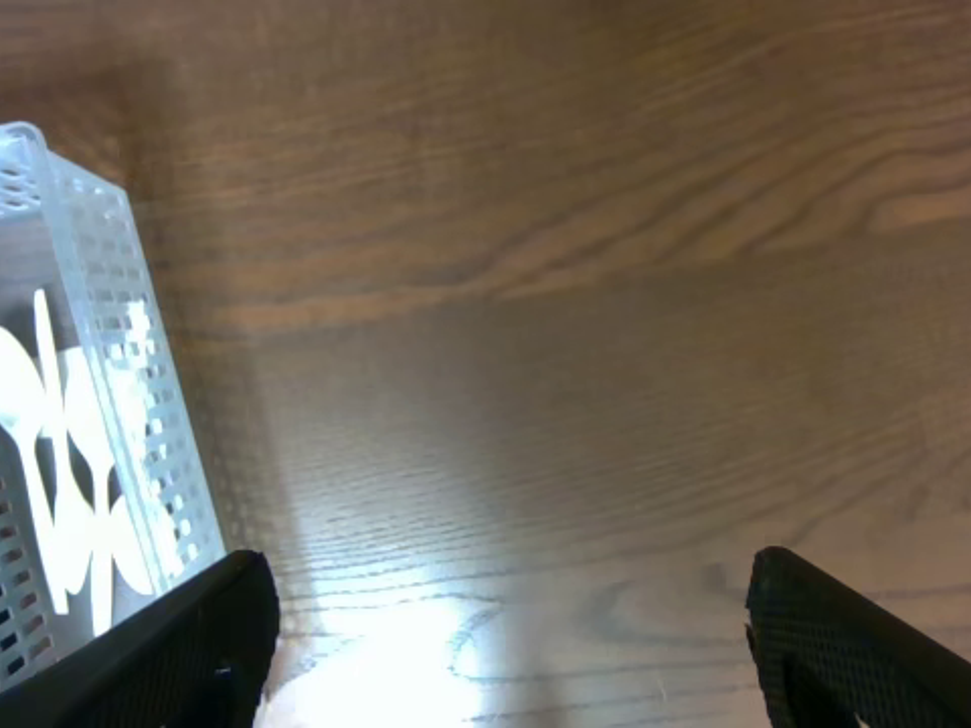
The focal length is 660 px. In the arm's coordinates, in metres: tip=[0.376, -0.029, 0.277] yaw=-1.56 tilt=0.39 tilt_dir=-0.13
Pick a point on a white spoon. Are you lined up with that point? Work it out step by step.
White spoon: pixel (5, 367)
Going straight down, the gripper lands at: (474, 401)
Offset right in the picture ~ -0.254 m
Offset up in the picture ~ 0.022 m
Picture right, in the arm's axes = (cos(yaw), sin(yaw)) = (cos(-1.56), sin(-1.56)) = (0.011, -1.000)
Picture up, in the arm's axes = (-sin(yaw), cos(yaw)) = (1.000, 0.011)
Move = offset right * picture right + offset up * picture up = -0.254 * (0.011, -1.000) + 0.022 * (1.000, 0.011) = (0.019, 0.254) m
New position = tip + move = (0.376, -0.029) + (0.019, 0.254) = (0.395, 0.225) m
Length of the move = sqrt(0.019**2 + 0.254**2) = 0.255 m
Lined up (within 0.02 m)? 0.255 >= 0.02, so no
